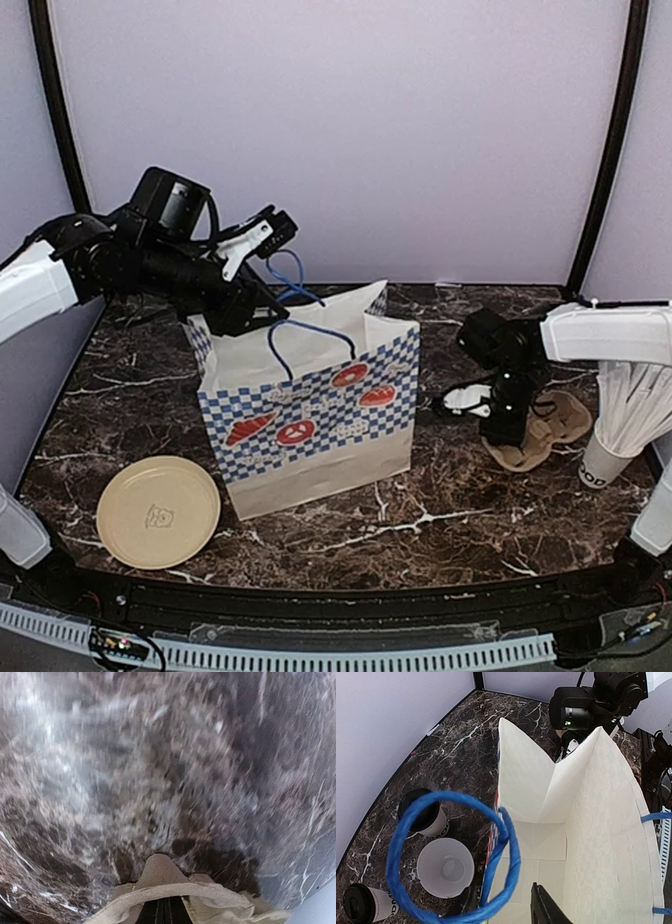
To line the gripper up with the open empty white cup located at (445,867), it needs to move 4.7 inches to the left.
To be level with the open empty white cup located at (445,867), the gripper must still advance 7.9 inches.
